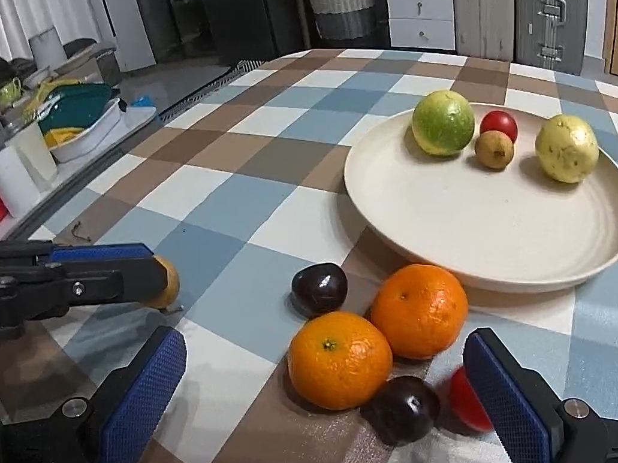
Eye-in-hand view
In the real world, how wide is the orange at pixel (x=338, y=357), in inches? 1.5in
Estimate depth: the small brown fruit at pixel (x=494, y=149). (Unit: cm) 23.1cm
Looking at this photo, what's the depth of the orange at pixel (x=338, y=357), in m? 0.128m
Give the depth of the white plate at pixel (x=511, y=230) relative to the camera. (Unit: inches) 7.9in
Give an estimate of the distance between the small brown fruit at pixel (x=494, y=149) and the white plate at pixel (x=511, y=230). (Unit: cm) 6.5cm
